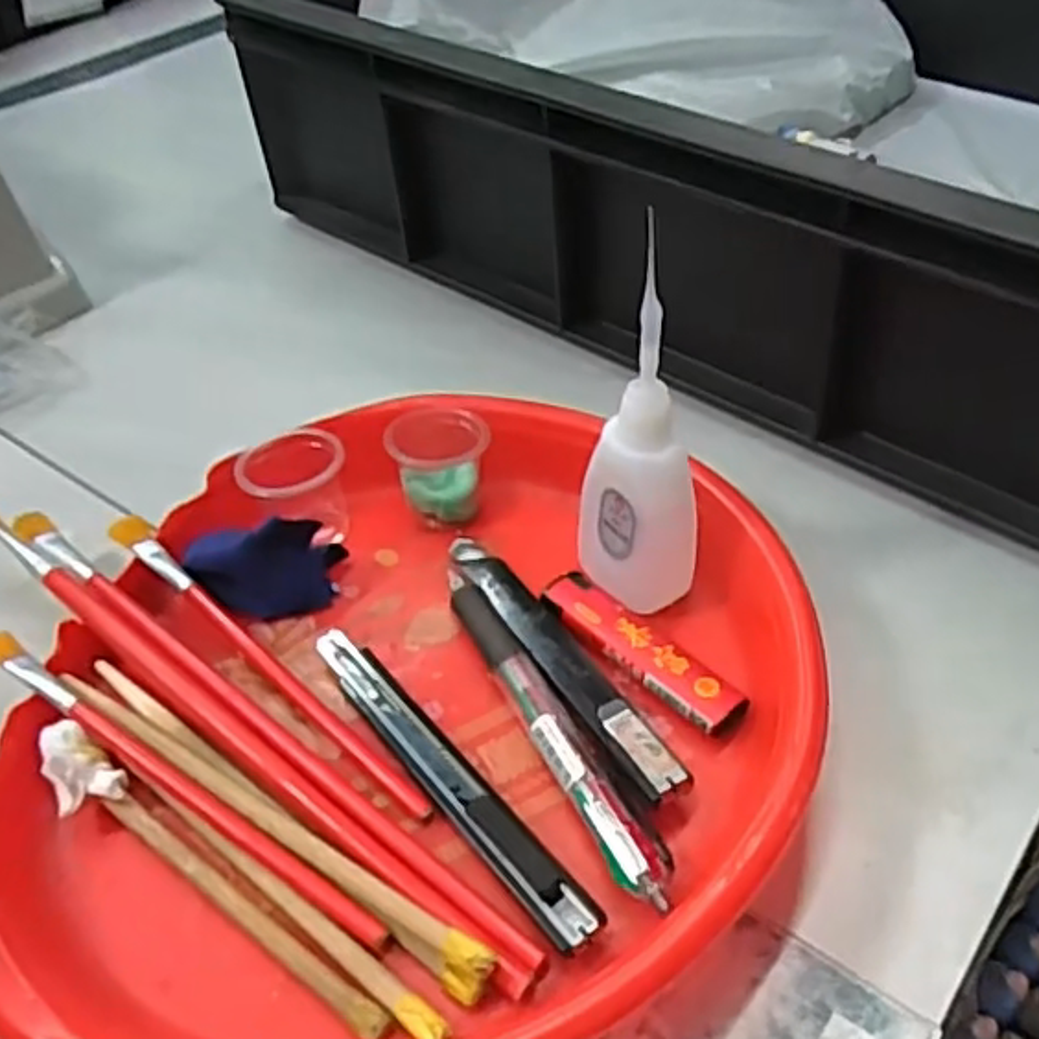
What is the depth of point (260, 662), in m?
0.334
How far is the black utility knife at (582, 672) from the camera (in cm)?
33.8
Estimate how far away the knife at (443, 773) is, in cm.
30.9
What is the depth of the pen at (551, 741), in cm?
31.6
